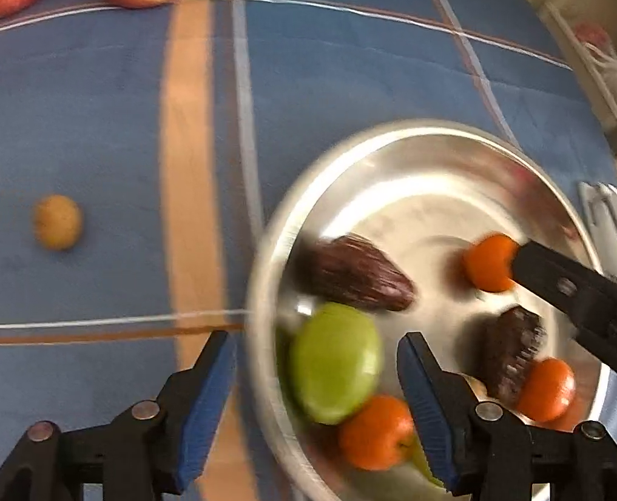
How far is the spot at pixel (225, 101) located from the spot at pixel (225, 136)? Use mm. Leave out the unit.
23
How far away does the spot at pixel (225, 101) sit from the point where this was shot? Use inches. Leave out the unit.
7.7
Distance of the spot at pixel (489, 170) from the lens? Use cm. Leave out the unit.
21.3
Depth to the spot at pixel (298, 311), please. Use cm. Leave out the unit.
17.3
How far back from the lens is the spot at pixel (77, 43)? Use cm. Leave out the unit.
18.6
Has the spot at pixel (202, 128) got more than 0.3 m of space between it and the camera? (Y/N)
N
